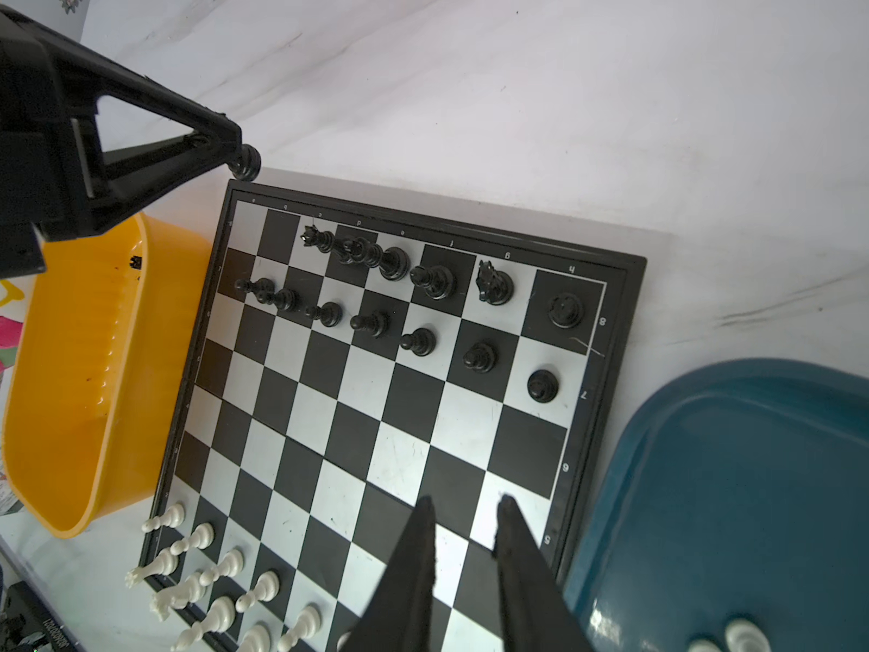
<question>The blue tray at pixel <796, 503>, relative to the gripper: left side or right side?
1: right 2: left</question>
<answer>1</answer>
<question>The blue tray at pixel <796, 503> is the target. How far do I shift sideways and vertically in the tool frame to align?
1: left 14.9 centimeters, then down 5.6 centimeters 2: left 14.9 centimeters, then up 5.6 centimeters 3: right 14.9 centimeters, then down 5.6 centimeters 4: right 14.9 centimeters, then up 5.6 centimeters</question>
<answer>3</answer>
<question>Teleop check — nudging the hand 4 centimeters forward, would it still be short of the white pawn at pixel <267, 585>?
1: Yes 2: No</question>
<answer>1</answer>
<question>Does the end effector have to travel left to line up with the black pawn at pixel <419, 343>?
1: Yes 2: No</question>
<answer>1</answer>
